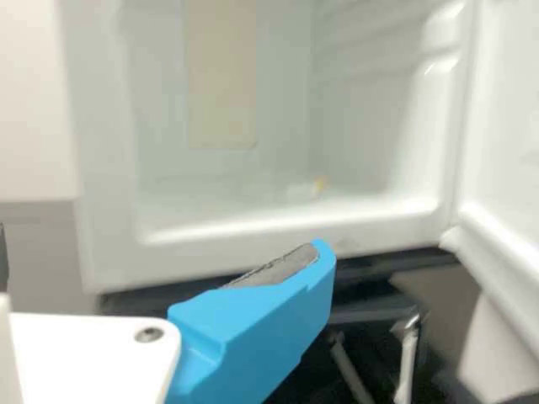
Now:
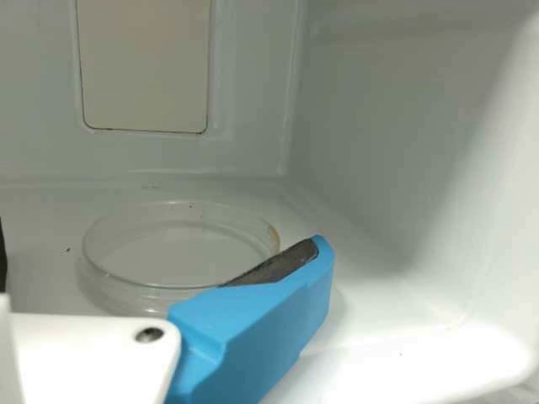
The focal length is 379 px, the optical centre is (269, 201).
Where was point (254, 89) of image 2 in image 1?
[284, 132]
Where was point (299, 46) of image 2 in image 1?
[309, 105]
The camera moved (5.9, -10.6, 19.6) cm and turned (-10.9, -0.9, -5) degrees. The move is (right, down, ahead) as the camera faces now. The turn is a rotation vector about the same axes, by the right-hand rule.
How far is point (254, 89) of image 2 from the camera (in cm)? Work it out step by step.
In image 1: (284, 132)
Lens distortion: small
Without the rotation = (284, 132) rotated by (10.9, 0.9, 5) degrees = (301, 56)
Disparity in x = 301 - 254 = 47 px
Pixels from centre = 301 - 269 = 32 px
Depth = (focal length × move right - pixels from centre × move ahead) / disparity = (379 × 5.9 - 32 × 19.6) / 47 = (2236.1 - 627.2) / 47 = 1608.9 / 47 = 34.2 cm
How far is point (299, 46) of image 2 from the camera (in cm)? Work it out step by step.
In image 1: (309, 105)
Lens distortion: small
Without the rotation = (309, 105) rotated by (10.9, 0.9, 5) degrees = (330, 28)
Disparity in x = 330 - 299 = 31 px
Pixels from centre = 330 - 269 = 61 px
Depth = (focal length × move right - pixels from centre × move ahead) / disparity = (379 × 5.9 - 61 × 19.6) / 31 = (2236.1 - 1195.6) / 31 = 1040.5 / 31 = 33.6 cm
